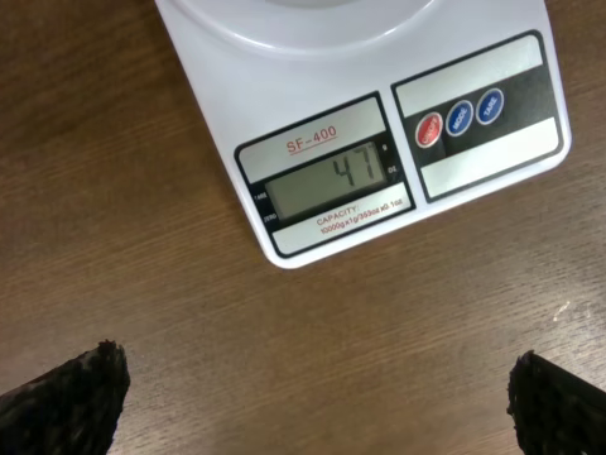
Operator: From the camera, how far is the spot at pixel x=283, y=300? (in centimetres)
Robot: ~21.4 centimetres
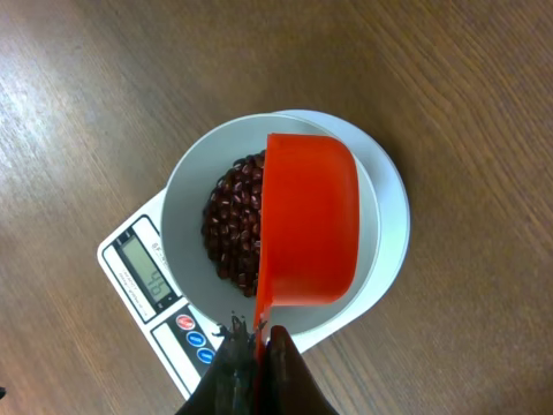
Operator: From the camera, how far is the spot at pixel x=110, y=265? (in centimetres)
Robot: ~29.2 centimetres
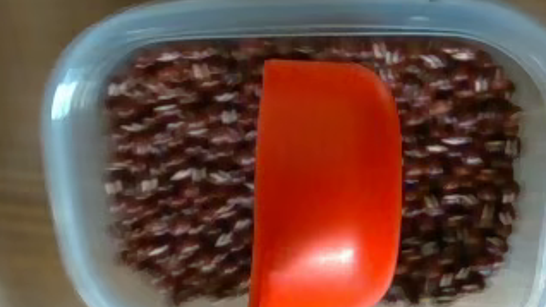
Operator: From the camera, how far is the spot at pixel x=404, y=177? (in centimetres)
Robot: ~18.9 centimetres
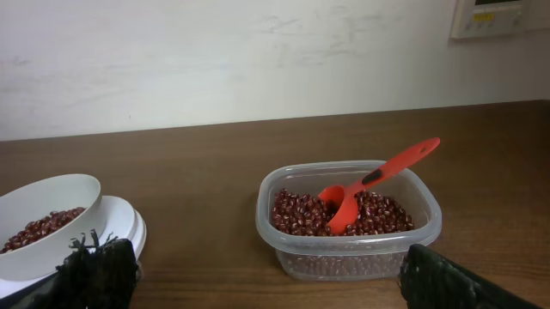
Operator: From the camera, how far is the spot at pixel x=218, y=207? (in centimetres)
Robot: ~37.6 centimetres
